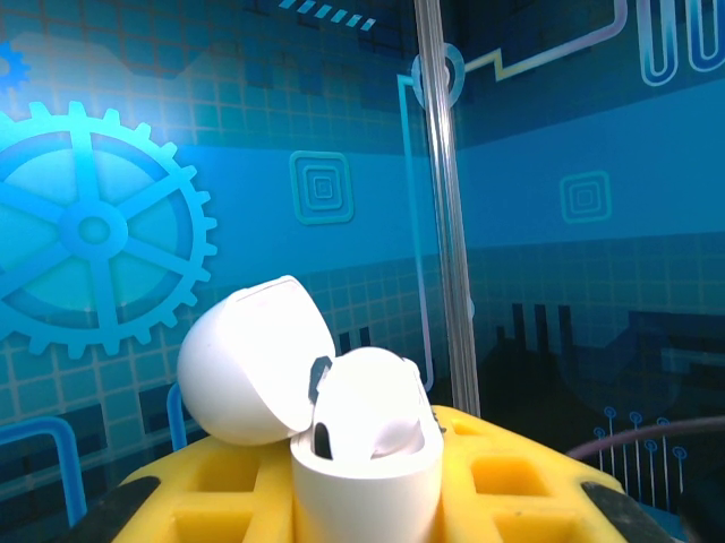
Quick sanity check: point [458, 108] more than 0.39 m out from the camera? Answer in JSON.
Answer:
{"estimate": true}
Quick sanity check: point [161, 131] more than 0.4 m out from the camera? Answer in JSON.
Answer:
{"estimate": true}
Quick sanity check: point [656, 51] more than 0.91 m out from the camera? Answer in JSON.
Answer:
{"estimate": false}
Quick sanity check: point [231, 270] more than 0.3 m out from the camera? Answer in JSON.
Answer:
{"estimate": true}
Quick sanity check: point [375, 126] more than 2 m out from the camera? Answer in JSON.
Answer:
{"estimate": false}
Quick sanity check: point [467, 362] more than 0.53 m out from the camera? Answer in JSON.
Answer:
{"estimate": true}
